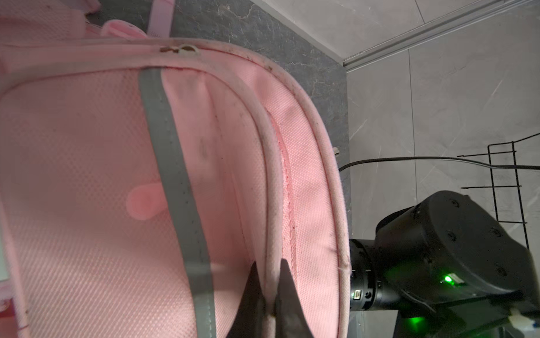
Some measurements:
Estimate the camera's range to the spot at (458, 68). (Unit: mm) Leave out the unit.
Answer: 518
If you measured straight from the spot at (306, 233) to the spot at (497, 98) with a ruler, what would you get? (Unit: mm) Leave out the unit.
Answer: 675
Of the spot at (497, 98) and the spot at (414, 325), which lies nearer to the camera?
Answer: spot at (414, 325)
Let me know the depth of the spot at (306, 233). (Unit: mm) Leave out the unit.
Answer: 114
